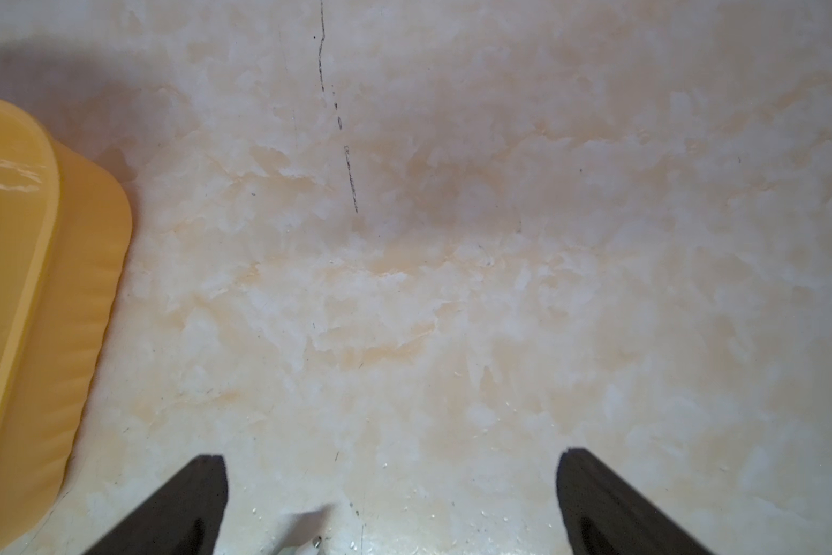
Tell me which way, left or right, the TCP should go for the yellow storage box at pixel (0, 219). Pretty sure it's left.
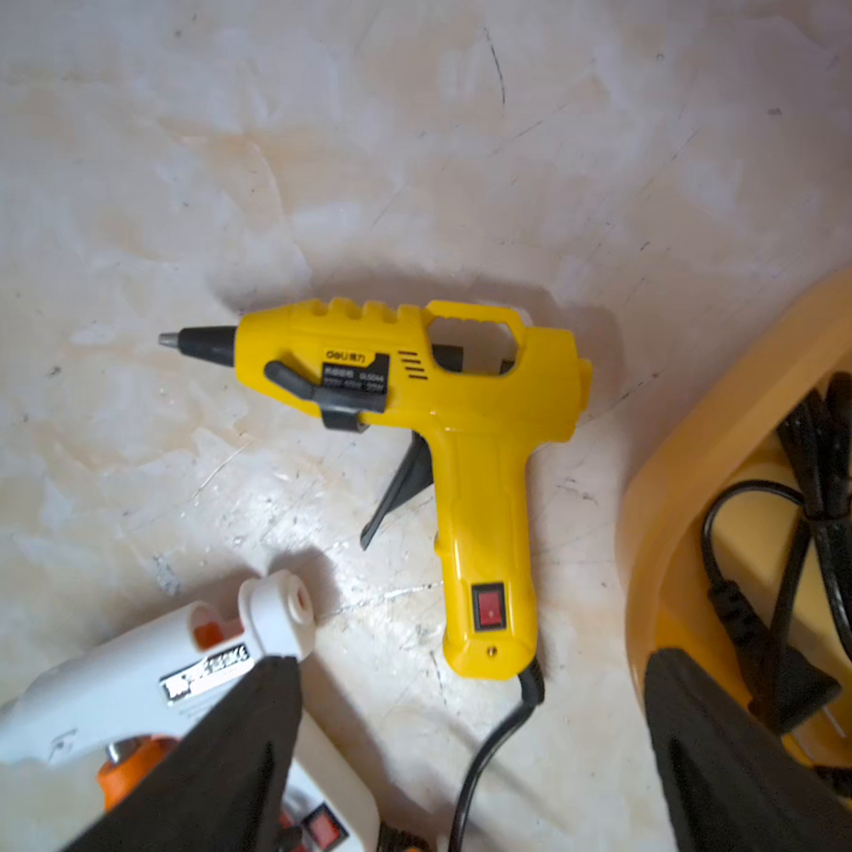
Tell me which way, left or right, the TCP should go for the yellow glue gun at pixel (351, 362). Pretty sure it's left.
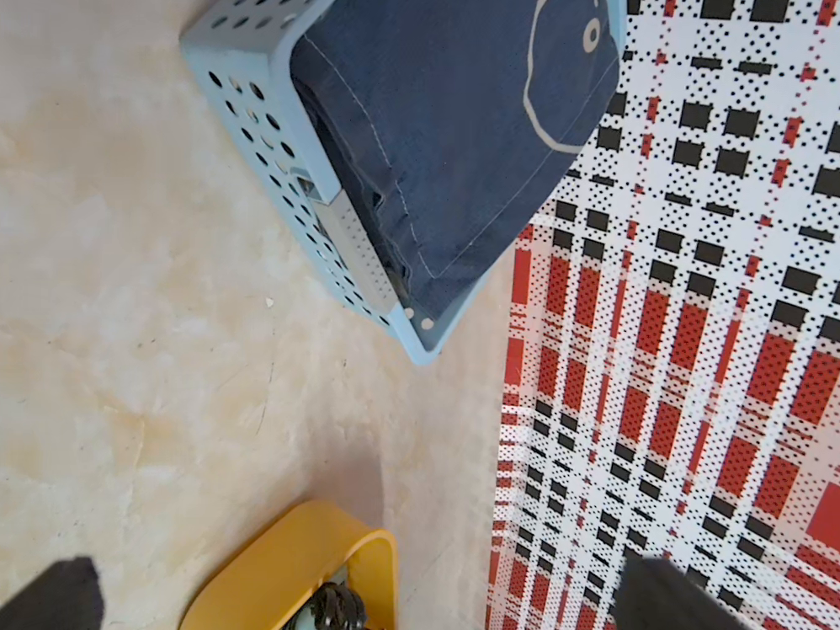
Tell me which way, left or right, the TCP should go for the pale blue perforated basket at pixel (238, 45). Pretty sure it's left.
